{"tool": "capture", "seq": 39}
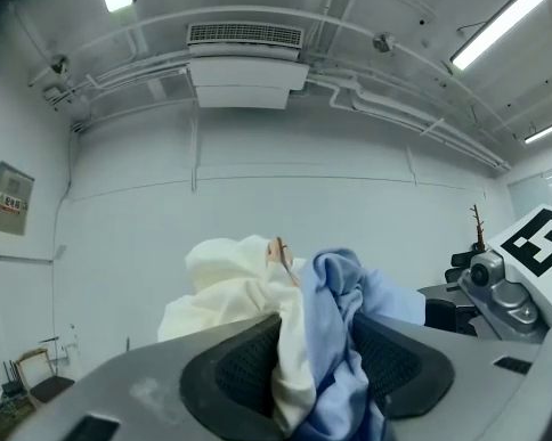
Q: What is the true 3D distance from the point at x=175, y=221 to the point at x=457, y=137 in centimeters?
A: Approximately 373cm.
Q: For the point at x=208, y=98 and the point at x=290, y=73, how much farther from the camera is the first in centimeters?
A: Approximately 22cm.
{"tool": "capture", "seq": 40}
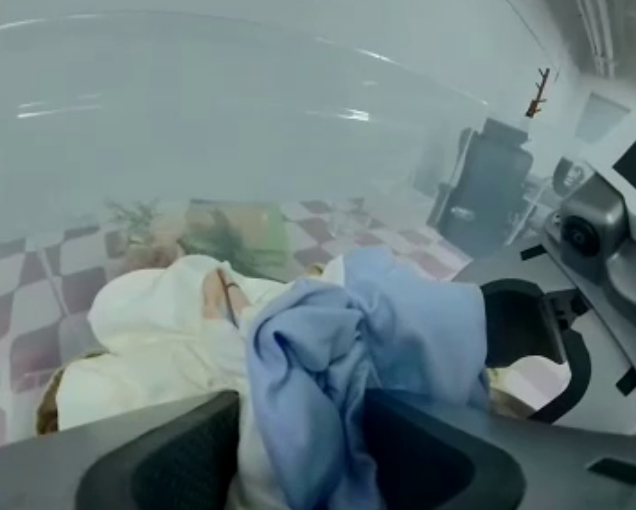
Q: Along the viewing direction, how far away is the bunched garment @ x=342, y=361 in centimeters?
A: Approximately 9cm.
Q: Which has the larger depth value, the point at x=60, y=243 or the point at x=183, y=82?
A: The point at x=183, y=82.
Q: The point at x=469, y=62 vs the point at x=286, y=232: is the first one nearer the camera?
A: No.
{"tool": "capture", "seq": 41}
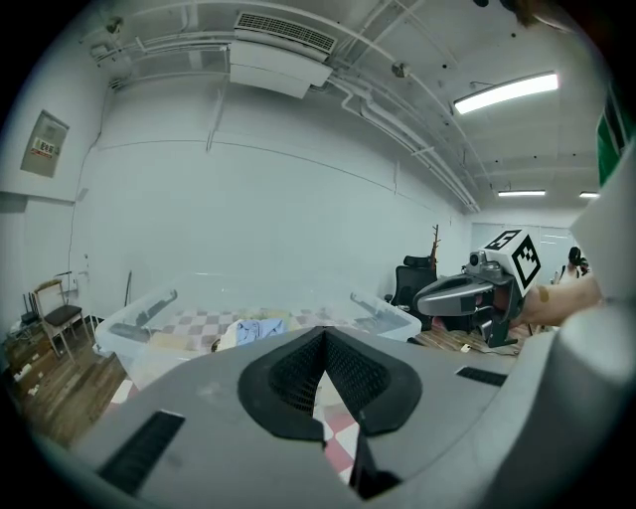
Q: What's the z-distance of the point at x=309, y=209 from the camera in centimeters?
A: Approximately 165cm.
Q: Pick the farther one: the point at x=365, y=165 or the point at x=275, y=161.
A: The point at x=365, y=165.
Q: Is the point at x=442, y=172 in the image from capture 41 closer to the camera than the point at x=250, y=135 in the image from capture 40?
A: No.
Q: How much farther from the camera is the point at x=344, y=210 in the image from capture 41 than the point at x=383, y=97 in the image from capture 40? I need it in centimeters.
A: 123cm.
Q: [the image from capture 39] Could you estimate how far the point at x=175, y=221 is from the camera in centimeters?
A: Approximately 146cm.
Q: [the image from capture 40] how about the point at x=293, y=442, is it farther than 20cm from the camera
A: No.
